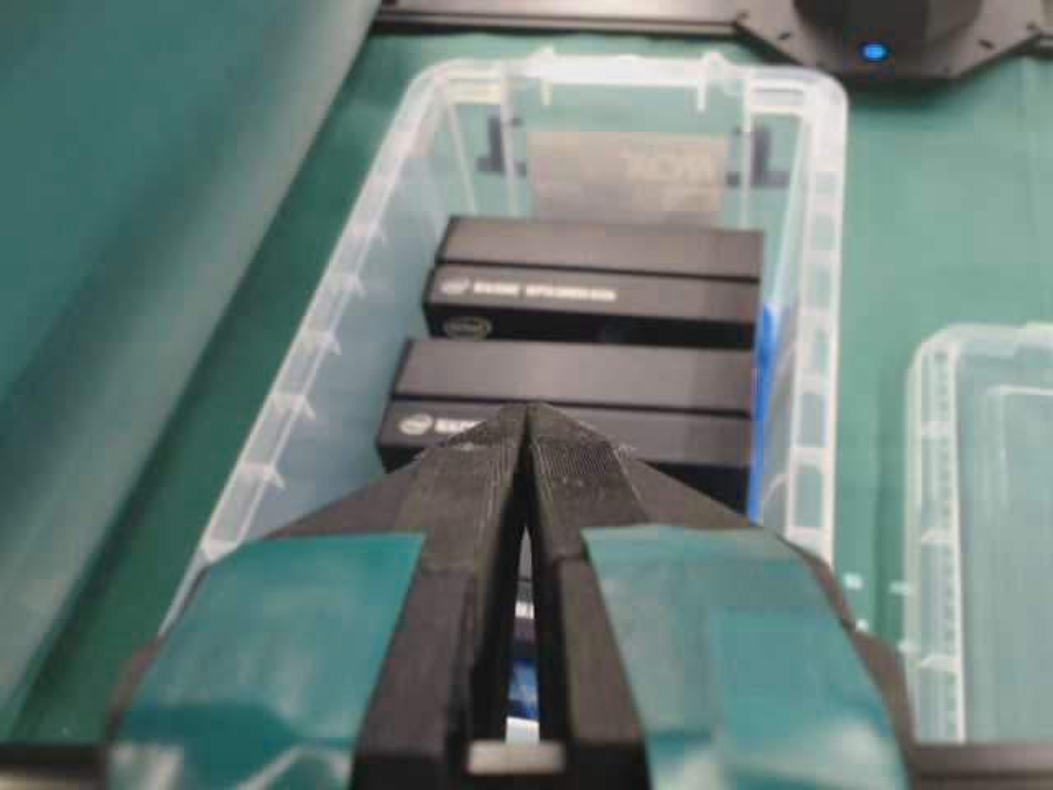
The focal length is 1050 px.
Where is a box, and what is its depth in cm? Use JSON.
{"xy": [502, 303], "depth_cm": 46.1}
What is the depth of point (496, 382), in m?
0.430
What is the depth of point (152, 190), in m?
0.552
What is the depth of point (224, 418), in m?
0.587
